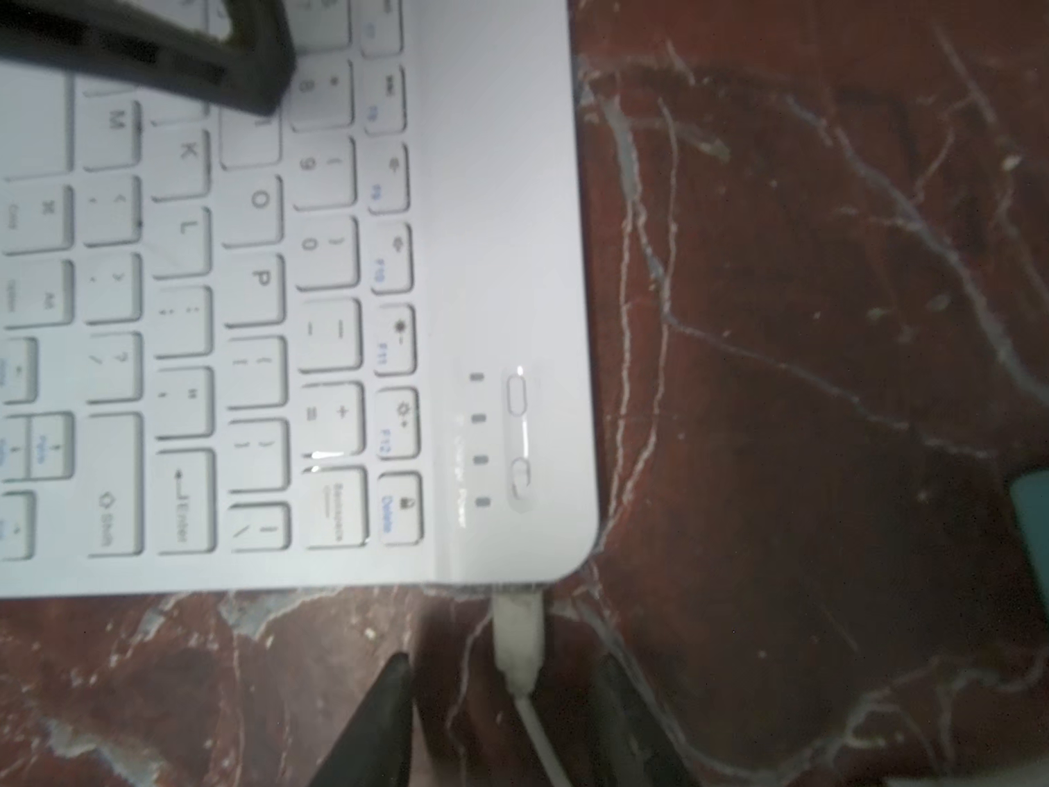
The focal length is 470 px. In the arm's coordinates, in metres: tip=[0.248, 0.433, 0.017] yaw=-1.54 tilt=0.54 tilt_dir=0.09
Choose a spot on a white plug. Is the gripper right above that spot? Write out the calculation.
White plug: pixel (518, 626)
Going straight down, the gripper lands at: (501, 670)
Offset right in the picture ≈ 0.003 m
Offset up in the picture ≈ 0.009 m
Picture right, in the arm's axes = (cos(yaw), sin(yaw)) = (cos(-1.54), sin(-1.54)) = (0.031, -1.000)
Picture up, in the arm's axes = (-sin(yaw), cos(yaw)) = (1.000, 0.031)
Move = offset right · picture right + offset up · picture up = 0.003 · (0.031, -1.000) + 0.009 · (1.000, 0.031) = (0.009, -0.003) m
Goal = tip + move = (0.248, 0.433) + (0.009, -0.003) = (0.257, 0.430) m
Length of the move = √(0.009² + (-0.003)²) = 0.009 m
Lined up (within 0.02 m)? 0.009 < 0.02, so yes
